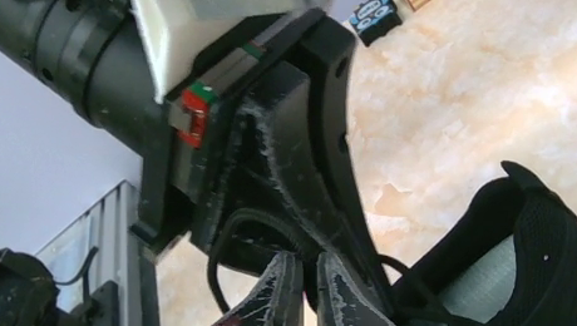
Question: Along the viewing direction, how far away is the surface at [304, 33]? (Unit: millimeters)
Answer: 166

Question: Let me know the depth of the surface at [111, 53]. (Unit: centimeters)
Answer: 17.9

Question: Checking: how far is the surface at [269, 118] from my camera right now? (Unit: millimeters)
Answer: 149

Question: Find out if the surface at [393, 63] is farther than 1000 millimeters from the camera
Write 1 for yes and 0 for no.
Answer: 0

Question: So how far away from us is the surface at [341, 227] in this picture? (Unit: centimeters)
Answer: 19.5

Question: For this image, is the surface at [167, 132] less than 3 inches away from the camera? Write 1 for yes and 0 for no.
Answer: 0

